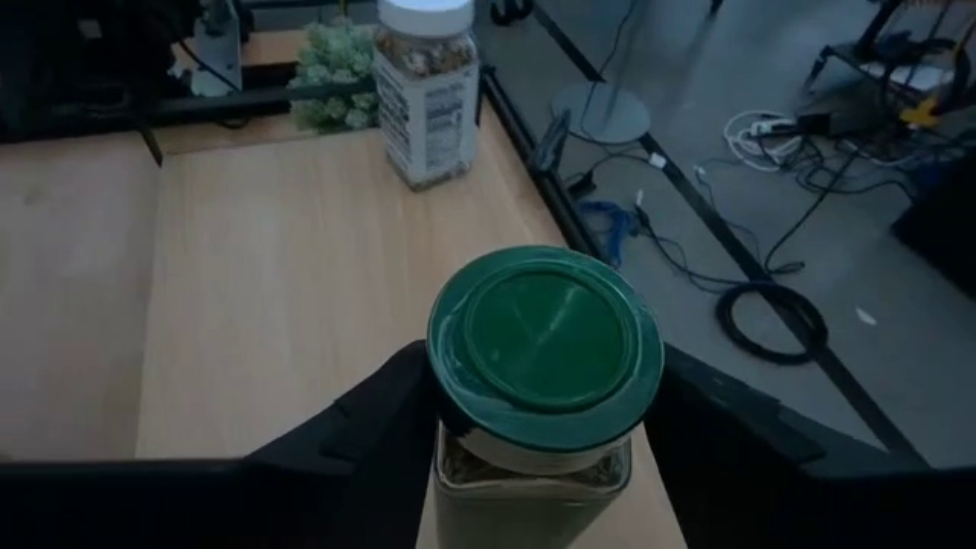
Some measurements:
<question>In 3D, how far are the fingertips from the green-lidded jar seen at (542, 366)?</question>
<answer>roughly 0.022 m</answer>
